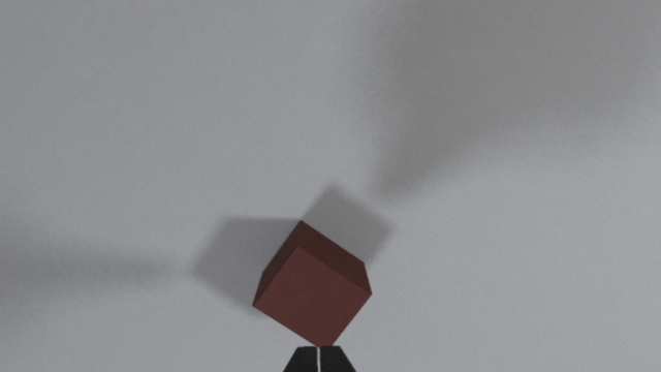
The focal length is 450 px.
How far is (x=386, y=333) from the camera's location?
20.5cm

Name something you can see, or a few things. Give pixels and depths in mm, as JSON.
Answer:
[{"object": "block", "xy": [313, 286], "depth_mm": 164}]

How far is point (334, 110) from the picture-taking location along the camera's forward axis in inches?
7.24

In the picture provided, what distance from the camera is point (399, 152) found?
18.8 cm

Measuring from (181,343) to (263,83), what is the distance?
0.12m

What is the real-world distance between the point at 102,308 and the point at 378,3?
176 mm

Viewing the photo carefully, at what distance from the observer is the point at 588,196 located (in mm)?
194

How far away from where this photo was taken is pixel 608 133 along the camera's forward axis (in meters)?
0.19

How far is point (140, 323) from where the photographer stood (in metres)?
0.20

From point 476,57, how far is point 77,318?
0.21m

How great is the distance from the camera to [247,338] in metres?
0.20

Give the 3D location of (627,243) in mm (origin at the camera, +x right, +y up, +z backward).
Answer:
(132, -26, -199)

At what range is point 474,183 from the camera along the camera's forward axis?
0.629ft

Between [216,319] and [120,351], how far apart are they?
47mm

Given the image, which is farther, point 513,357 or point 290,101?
point 513,357

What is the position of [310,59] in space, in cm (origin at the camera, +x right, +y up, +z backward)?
(-0.8, 5.1, -18.0)

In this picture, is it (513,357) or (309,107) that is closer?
(309,107)

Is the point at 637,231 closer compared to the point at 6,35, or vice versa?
the point at 6,35
